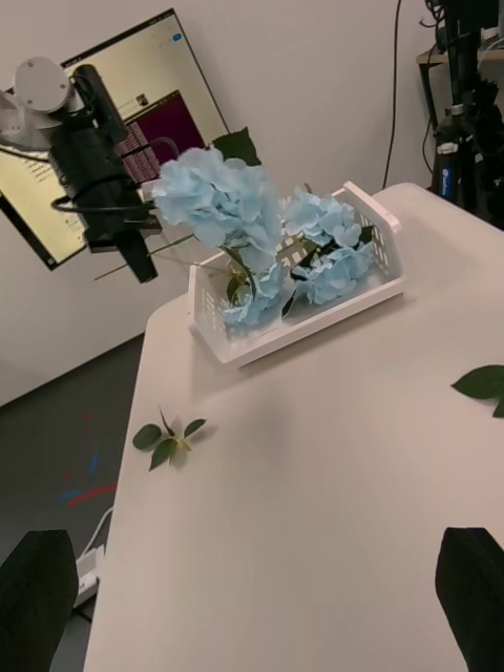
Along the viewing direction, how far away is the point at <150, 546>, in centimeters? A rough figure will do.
53 centimeters.
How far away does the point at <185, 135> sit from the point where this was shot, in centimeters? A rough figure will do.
197 centimeters.
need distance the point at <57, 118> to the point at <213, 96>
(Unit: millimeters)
1723 millimeters.
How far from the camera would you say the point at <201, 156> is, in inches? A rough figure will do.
13 inches.
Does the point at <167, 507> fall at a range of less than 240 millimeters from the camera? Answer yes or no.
No.
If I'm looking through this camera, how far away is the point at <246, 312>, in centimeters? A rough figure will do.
78 centimeters.
